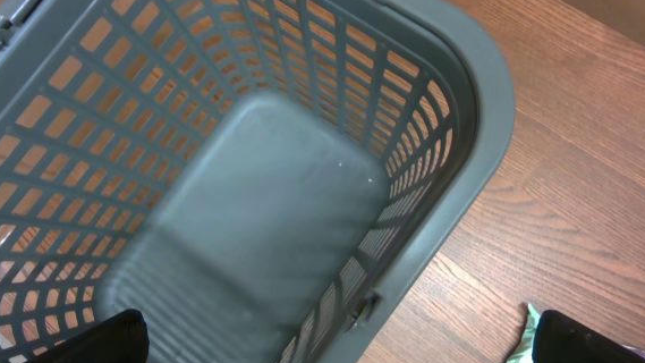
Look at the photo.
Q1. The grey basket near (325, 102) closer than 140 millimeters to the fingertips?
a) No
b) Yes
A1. a) No

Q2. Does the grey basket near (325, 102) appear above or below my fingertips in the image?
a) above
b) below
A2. a) above

